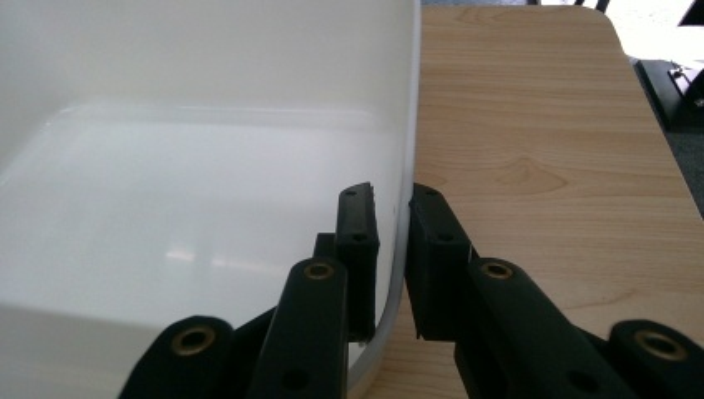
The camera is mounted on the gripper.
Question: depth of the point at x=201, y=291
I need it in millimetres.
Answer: 180

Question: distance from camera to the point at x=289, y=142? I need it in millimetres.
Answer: 231

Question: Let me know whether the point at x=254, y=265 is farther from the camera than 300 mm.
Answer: nope

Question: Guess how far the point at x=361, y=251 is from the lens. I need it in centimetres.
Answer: 7.7

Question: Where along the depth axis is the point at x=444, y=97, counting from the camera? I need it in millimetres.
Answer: 251

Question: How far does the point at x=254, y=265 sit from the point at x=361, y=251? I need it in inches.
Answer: 4.8

